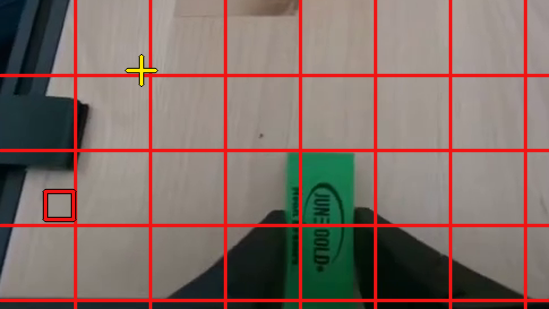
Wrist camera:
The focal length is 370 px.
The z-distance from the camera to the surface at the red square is 11.6 centimeters.
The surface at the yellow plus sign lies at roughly 12.3 centimeters from the camera.
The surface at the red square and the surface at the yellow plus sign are 5.0 centimeters apart.
